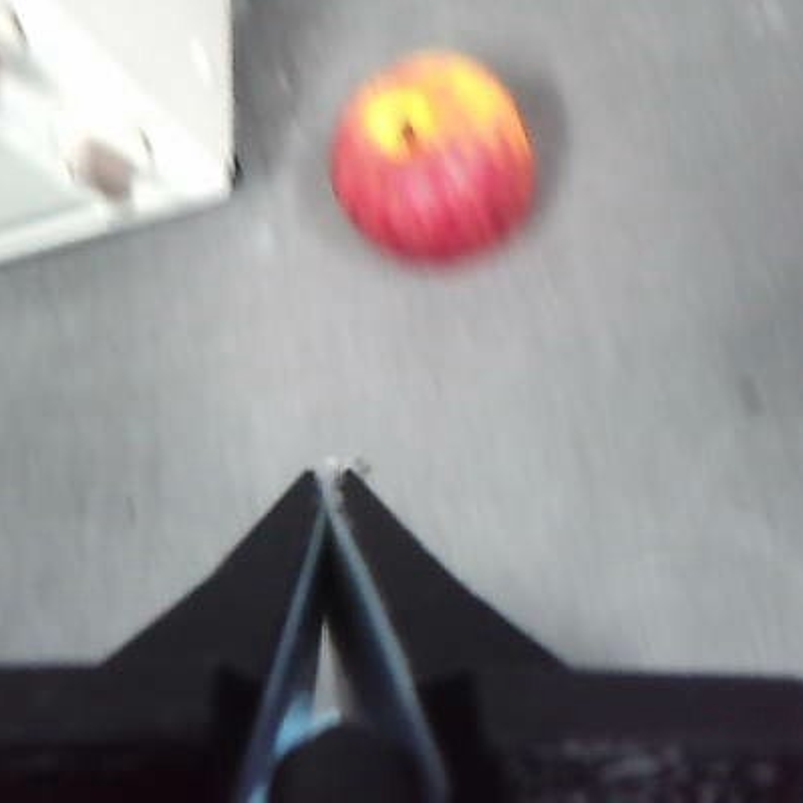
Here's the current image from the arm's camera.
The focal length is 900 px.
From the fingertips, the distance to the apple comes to 8.2 inches.
